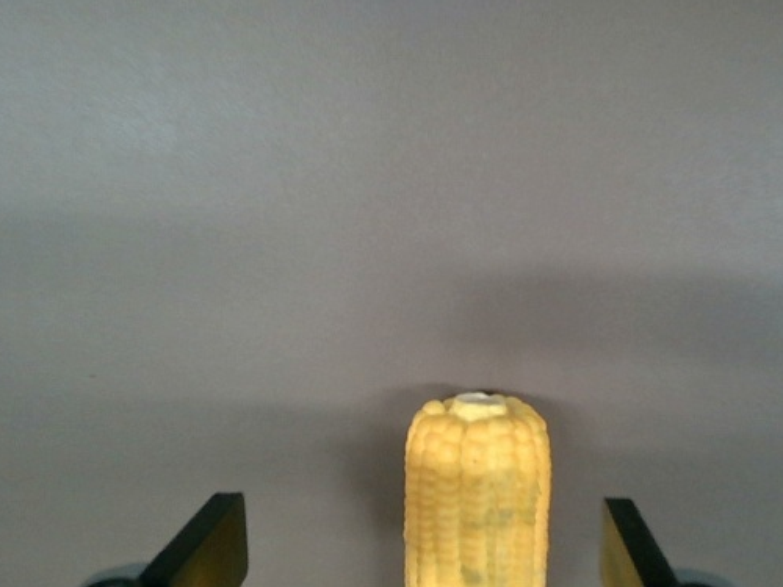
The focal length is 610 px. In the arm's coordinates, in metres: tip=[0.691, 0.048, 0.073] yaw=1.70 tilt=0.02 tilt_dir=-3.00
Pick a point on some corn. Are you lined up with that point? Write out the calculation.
Corn: pixel (476, 445)
Going straight down, the gripper lands at: (435, 460)
Error right in the picture ~ 0.014 m
Error up in the picture ~ 0.005 m
Picture right, in the arm's axes = (cos(yaw), sin(yaw)) = (cos(1.70), sin(1.70)) = (-0.129, 0.992)
Picture up, in the arm's axes = (-sin(yaw), cos(yaw)) = (-0.992, -0.129)
Move = error right * picture right + error up * picture up = 0.014 * (-0.129, 0.992) + 0.005 * (-0.992, -0.129) = (-0.007, 0.013) m
Target = tip + move = (0.691, 0.048) + (-0.007, 0.013) = (0.684, 0.061) m
Length of the move = sqrt((-0.007)**2 + 0.013**2) = 0.015 m
Lined up (within 0.02 m)? 0.015 < 0.02, so yes
